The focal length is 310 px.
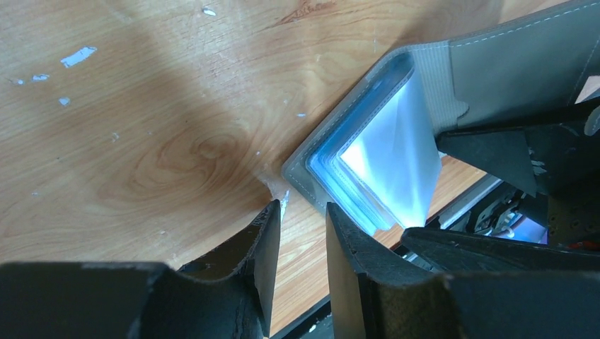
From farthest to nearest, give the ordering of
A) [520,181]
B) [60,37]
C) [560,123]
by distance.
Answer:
1. [520,181]
2. [560,123]
3. [60,37]

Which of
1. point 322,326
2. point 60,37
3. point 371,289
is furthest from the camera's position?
point 322,326

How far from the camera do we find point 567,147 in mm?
157

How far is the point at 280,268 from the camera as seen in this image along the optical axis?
184 mm

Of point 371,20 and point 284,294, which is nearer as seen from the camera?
point 371,20

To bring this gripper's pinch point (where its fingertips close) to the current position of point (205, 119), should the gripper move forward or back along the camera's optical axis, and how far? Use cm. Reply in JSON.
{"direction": "back", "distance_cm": 3.9}

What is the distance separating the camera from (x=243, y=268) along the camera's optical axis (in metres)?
0.07

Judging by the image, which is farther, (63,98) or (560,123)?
(560,123)

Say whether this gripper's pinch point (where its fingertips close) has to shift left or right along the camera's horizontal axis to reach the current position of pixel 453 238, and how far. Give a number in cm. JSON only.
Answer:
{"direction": "right", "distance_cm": 6.9}

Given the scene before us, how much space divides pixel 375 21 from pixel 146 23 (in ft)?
0.29

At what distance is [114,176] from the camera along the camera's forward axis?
10.3cm

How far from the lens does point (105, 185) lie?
0.10 metres

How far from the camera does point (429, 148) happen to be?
0.587ft

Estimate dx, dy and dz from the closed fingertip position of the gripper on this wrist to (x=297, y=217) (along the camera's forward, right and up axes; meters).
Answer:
(0.019, -0.003, -0.007)

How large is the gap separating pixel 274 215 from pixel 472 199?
0.26 meters

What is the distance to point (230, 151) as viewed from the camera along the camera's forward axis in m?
0.12

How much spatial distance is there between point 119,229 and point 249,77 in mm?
75

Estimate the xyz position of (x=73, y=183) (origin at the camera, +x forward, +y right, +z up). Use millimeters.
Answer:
(97, -74, -3)

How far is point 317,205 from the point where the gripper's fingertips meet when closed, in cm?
1.5

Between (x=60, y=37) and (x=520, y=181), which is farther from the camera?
(x=520, y=181)

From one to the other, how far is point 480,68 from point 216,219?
14.0 centimetres

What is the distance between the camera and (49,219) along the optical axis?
9.8 centimetres

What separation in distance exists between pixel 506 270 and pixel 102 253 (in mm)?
159

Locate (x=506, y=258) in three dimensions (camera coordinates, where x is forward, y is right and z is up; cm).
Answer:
(12.2, 8.1, -3.5)

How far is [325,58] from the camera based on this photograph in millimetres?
125

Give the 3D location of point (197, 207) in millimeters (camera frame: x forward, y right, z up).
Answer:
(128, -45, -15)

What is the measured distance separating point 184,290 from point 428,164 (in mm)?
171
